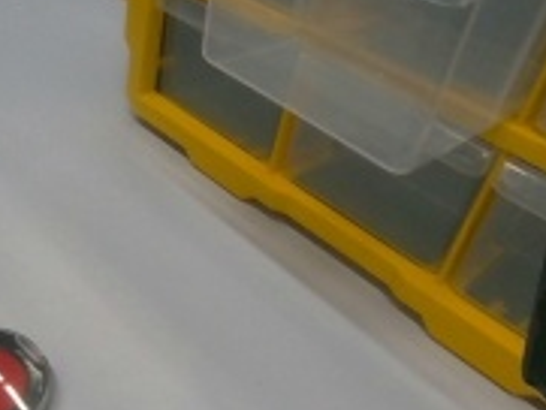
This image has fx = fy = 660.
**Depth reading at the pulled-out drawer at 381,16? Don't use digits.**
Twenty-four centimetres.

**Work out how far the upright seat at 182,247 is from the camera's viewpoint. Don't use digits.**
No upright seat visible.

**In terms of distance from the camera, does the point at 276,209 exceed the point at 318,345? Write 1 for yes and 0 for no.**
1

